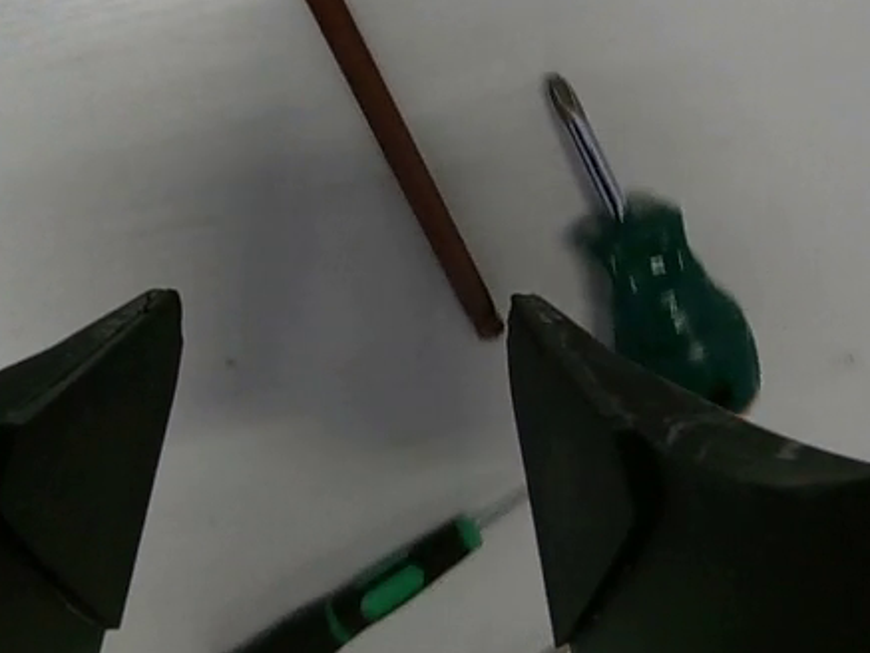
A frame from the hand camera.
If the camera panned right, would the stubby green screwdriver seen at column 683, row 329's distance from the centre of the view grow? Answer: no
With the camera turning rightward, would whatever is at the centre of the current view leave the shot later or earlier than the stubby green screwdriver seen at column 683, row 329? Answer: earlier
